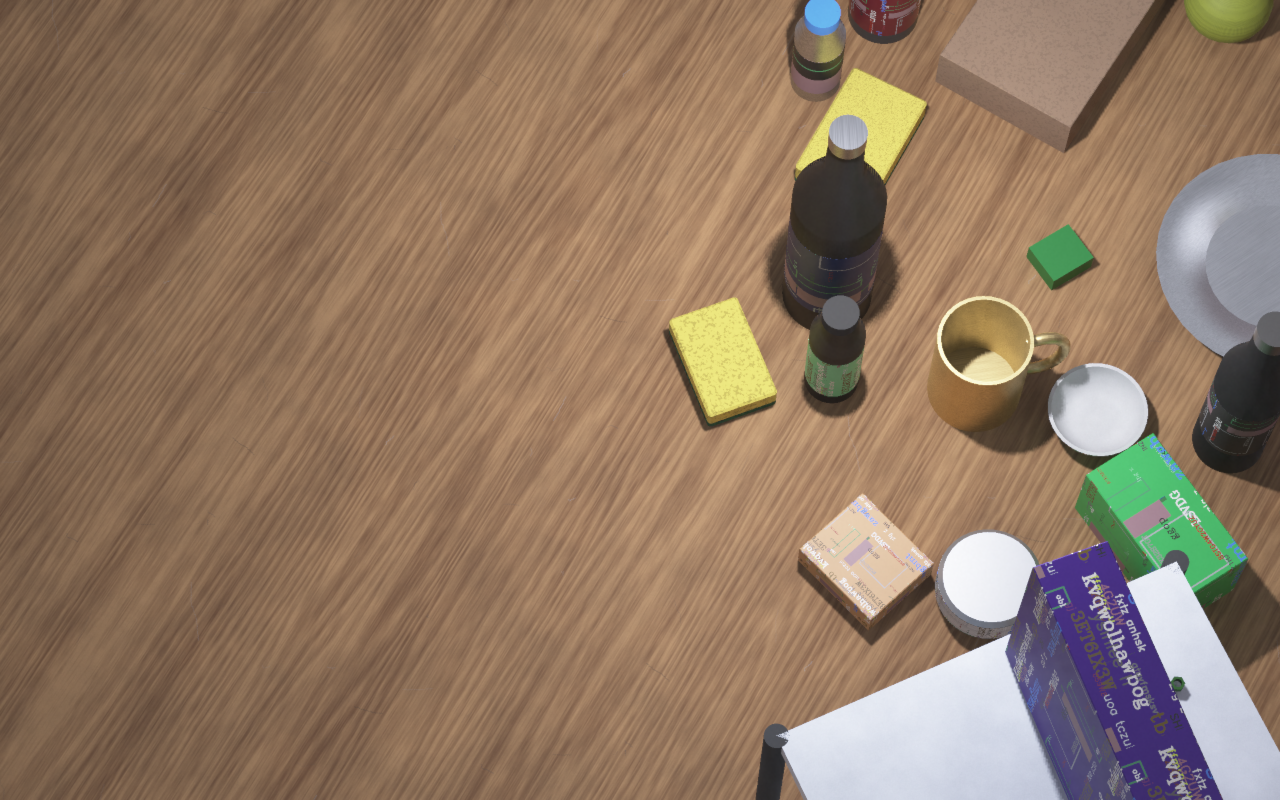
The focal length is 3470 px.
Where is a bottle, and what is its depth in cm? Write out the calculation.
Pixel: (834, 226)
Edge pixels: (790, 218), (882, 227)
Size in the image = √((882 − 790)² + (227 − 218)²) = 92 px
Real size ≈ 7.3 cm
Distance from the camera = focal length × real size ÷ size in the image = 3470 × 7.3 ÷ 92 = 275.3 cm
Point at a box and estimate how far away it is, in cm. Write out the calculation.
Pixel: (1159, 520)
Edge pixels: (1108, 462), (1212, 601)
Size in the image = √((1212 − 1108)² + (601 − 462)²) = 174 px
Real size ≈ 14.0 cm
Distance from the camera = focal length × real size ÷ size in the image = 3470 × 14.0 ÷ 174 = 279.2 cm
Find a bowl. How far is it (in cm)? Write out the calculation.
Pixel: (1097, 409)
Edge pixels: (1048, 409), (1147, 409)
Size in the image = 1147 − 1048 = 99 px
Real size ≈ 8.2 cm
Distance from the camera = focal length × real size ÷ size in the image = 3470 × 8.2 ÷ 99 = 287.4 cm
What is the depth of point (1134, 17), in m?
2.980
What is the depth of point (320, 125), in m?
2.993
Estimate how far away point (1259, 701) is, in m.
2.800
